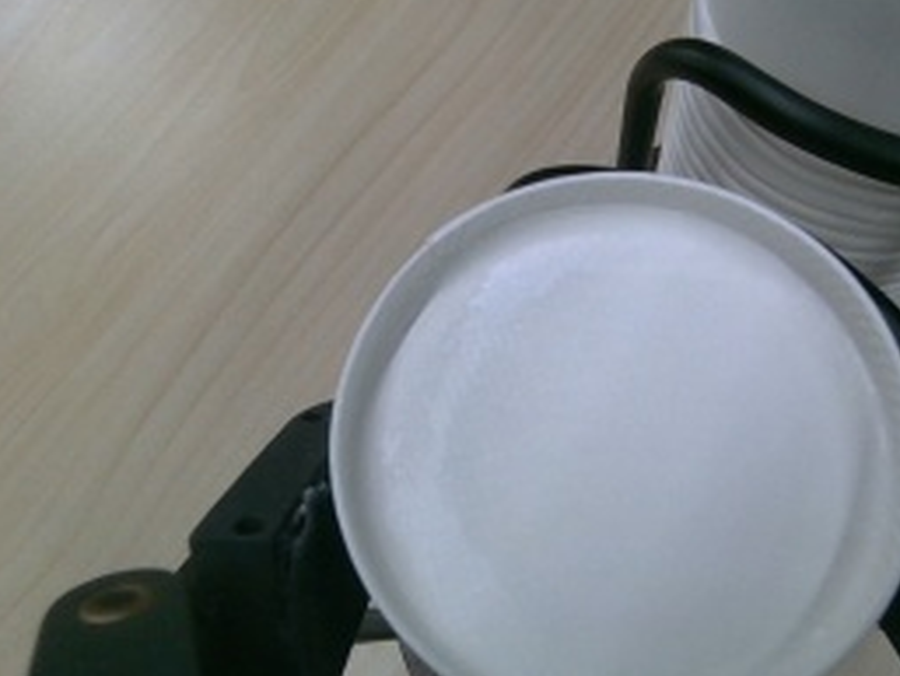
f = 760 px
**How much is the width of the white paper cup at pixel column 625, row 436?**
Roughly 5.6 cm.

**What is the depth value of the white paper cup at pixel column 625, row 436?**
Roughly 7.6 cm.

